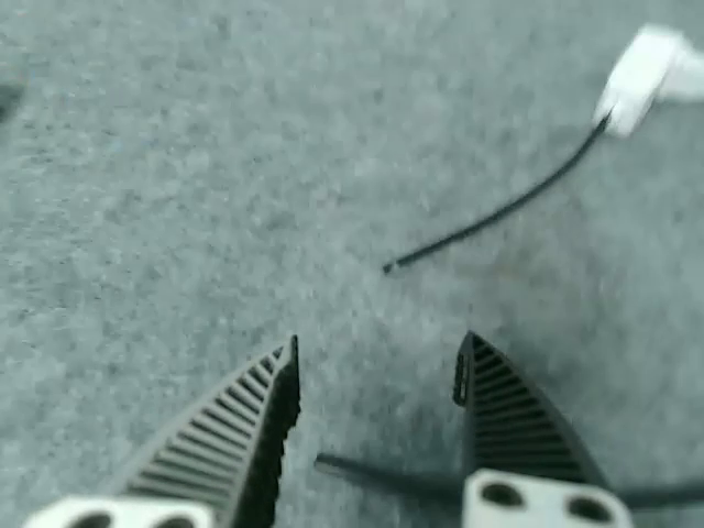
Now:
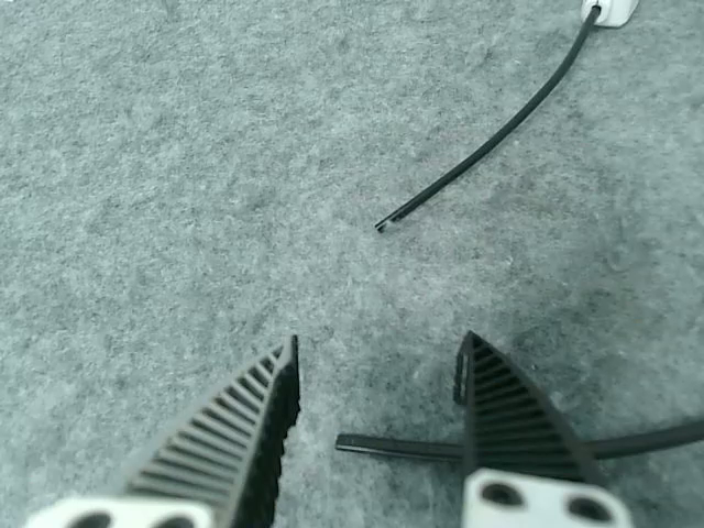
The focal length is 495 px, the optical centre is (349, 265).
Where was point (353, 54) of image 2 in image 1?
[385, 107]
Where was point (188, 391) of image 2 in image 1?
[179, 388]
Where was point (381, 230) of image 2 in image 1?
[386, 271]
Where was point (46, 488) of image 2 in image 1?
[19, 461]
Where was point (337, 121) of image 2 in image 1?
[361, 164]
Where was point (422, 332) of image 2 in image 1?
[411, 371]
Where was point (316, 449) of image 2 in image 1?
[295, 465]
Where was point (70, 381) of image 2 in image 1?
[62, 359]
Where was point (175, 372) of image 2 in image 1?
[168, 368]
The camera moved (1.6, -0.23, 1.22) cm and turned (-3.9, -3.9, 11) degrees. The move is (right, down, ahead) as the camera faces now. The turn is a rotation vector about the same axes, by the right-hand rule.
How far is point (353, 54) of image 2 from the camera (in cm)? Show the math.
In image 1: (385, 107)
Lens distortion: small
With the camera's turn undone = (385, 107) rotated by (3.9, 3.9, -11) degrees = (385, 61)
Parallax in x = 385 − 353 = 32 px
Pixels from centre = 385 − 349 = 36 px
Depth = (focal length × move right − pixels from centre × move ahead) ÷ parallax = (495 × 1.6 − 36 × 1.22) ÷ 32 = (792 − 43.92) ÷ 32 = 748.08 ÷ 32 = 23.4 cm
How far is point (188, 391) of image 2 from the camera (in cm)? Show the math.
In image 1: (179, 388)
Lens distortion: small
With the camera's turn undone = (179, 388) rotated by (3.9, 3.9, -11) degrees = (240, 377)
Parallax in x = 240 − 188 = 52 px
Pixels from centre = 240 − 349 = -109 px
Depth = (focal length × move right − pixels from centre × move ahead) ÷ parallax = (495 × 1.6 − (-109) × 1.22) ÷ 52 = (792 − (-132.98)) ÷ 52 = 924.98 ÷ 52 = 17.8 cm
